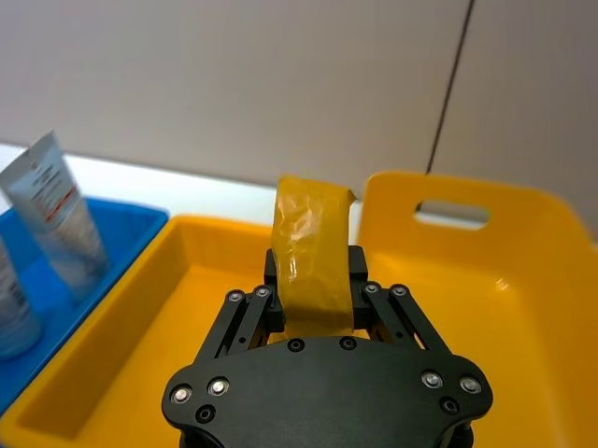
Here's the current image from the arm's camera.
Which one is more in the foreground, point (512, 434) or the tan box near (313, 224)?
The tan box near (313, 224).
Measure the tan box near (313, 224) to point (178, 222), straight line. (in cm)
26.6 cm.
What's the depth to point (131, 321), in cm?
32.5 cm.
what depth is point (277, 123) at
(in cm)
52.3 cm.
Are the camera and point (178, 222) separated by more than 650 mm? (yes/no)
No.
